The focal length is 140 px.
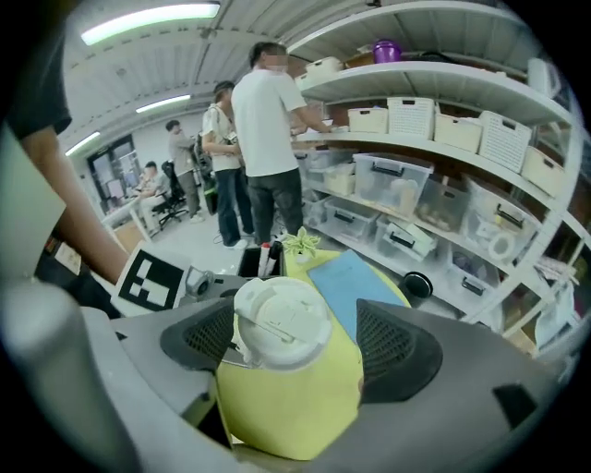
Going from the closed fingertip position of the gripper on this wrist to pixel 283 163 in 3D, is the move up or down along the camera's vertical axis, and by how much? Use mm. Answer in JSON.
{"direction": "up", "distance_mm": 471}

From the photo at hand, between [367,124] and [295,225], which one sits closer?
[367,124]

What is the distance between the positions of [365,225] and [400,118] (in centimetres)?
73.5

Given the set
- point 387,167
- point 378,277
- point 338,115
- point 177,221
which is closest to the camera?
point 378,277

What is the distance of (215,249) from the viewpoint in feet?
4.982

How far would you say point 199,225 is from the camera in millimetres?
1973

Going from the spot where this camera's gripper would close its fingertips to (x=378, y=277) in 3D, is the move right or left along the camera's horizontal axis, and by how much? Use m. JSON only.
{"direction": "right", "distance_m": 0.225}

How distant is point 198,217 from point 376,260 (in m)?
2.541

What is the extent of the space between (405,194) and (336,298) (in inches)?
26.76

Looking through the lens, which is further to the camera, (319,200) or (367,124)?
(319,200)

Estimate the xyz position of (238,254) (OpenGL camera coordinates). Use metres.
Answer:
(-0.613, -0.232, -1.434)

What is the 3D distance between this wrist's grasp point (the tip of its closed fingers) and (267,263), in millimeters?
200

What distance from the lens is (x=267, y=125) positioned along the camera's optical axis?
2.155ft

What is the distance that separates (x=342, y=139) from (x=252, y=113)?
598 millimetres

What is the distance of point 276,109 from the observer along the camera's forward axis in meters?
0.612

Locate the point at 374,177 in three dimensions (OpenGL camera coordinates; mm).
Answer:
(453, 318, -713)

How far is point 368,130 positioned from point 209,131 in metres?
1.173

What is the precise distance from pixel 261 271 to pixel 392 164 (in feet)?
2.457

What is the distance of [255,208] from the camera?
3.456 feet

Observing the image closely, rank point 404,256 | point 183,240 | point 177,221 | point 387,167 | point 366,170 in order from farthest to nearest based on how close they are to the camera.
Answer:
point 177,221 → point 183,240 → point 404,256 → point 366,170 → point 387,167

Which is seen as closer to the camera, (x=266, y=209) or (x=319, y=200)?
(x=266, y=209)

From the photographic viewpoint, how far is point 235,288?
0.592 feet

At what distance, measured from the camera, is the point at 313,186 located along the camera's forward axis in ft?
4.060

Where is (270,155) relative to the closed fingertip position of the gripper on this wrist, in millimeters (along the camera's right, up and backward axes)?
(-144, 509, -650)

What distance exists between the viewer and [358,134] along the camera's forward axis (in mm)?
731

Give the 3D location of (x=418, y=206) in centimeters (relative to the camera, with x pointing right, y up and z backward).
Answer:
(69.4, 15.0, -63.2)

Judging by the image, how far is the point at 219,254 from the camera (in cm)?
145.0
